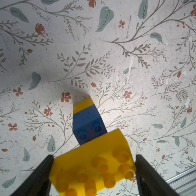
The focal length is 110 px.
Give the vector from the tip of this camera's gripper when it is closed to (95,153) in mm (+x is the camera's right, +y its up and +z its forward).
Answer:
(2, 11, -13)

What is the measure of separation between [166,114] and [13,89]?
0.886ft

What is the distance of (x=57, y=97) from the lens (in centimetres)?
17.0

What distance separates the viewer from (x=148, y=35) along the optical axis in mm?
176

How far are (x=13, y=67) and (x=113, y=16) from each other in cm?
15.6

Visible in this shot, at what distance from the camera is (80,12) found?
5.84 inches

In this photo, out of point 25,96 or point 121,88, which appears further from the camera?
point 121,88

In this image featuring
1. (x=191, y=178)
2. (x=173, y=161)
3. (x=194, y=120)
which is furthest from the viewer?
(x=191, y=178)

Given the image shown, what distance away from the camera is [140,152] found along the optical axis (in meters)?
0.234

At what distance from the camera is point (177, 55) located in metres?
0.195

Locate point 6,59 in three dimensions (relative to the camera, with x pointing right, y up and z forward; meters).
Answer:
(-0.124, 0.049, 0.143)

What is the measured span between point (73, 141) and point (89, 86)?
9.8cm

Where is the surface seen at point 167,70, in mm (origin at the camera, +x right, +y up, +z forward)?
(122, 45, 199)

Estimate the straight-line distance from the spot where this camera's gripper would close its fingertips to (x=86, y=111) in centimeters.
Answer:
5.4

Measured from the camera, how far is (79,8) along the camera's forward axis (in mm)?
147

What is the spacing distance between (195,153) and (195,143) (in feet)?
0.091

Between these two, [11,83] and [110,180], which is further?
[11,83]

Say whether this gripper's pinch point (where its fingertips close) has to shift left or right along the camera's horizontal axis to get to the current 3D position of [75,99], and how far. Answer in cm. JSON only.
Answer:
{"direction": "left", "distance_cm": 3.2}

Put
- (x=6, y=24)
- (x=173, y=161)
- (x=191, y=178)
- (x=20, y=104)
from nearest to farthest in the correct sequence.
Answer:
1. (x=6, y=24)
2. (x=20, y=104)
3. (x=173, y=161)
4. (x=191, y=178)

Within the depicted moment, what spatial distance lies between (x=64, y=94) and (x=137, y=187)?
262 mm

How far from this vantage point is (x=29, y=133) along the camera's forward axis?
174 mm

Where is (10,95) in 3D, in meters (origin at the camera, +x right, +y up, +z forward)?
(-0.128, 0.004, 0.155)

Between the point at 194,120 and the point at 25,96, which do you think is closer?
the point at 25,96

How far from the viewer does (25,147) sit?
178 millimetres

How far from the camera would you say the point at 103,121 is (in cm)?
19.5

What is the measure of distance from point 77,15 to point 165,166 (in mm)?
334

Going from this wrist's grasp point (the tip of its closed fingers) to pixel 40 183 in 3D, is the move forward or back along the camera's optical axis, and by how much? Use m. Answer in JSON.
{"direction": "back", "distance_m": 0.025}
